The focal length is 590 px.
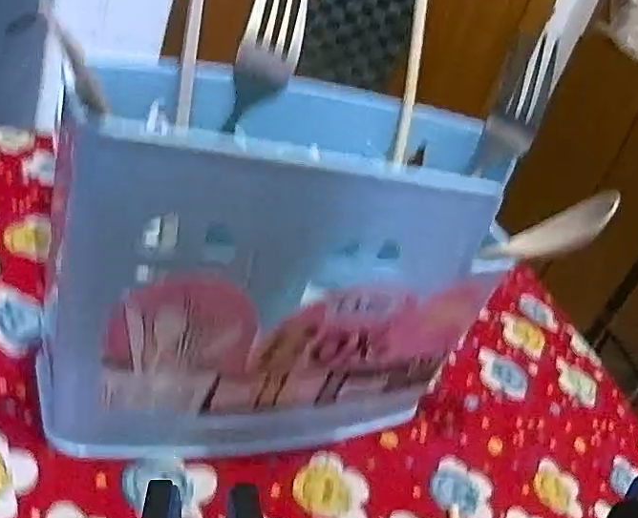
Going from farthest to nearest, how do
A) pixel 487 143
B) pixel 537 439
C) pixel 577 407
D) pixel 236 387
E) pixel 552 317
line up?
1. pixel 552 317
2. pixel 577 407
3. pixel 537 439
4. pixel 487 143
5. pixel 236 387

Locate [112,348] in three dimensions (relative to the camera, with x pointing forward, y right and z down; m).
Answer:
(0.184, -0.068, 0.029)

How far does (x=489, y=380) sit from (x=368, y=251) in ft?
0.67

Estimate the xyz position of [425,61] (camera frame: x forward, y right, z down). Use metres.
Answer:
(1.423, 0.281, -0.500)

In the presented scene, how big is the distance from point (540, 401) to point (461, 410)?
0.247 ft

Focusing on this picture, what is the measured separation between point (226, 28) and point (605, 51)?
34.45 inches

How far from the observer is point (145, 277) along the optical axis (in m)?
0.17

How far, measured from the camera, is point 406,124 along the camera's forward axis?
247 millimetres

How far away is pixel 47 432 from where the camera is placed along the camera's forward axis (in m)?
0.21

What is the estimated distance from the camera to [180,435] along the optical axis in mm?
226

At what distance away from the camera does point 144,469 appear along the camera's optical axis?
0.22m

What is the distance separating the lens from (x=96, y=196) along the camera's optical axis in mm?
153

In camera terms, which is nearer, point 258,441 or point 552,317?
point 258,441

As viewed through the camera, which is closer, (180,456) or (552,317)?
(180,456)

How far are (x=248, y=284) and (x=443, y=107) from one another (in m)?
1.41

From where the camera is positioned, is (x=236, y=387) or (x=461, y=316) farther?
(x=461, y=316)

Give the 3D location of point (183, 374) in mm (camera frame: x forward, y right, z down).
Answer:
(203, -48, 41)

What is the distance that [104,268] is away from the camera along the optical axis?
16.7 cm

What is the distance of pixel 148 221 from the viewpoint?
161 mm

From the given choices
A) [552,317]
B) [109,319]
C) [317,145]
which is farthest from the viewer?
[552,317]

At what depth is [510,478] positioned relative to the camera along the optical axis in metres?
0.30

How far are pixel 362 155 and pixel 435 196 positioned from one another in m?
0.07

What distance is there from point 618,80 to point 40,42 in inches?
51.84
